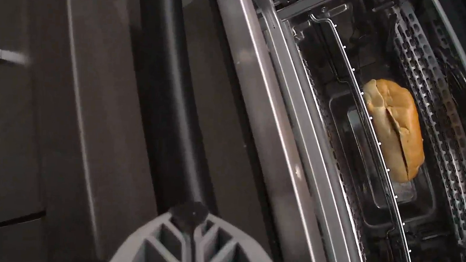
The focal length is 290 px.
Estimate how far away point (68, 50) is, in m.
0.145
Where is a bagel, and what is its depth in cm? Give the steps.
Position in the image: (396, 129)
Edges: (376, 134), (418, 120)
Apparent size = √((418 − 376)² + (134 − 120)²) = 44 px
True size ≈ 4.1 cm
Depth = focal length × true size / apparent size = 290 × 4.1 / 44 = 27.0 cm
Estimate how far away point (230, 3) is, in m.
0.142
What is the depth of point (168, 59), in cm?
16.0
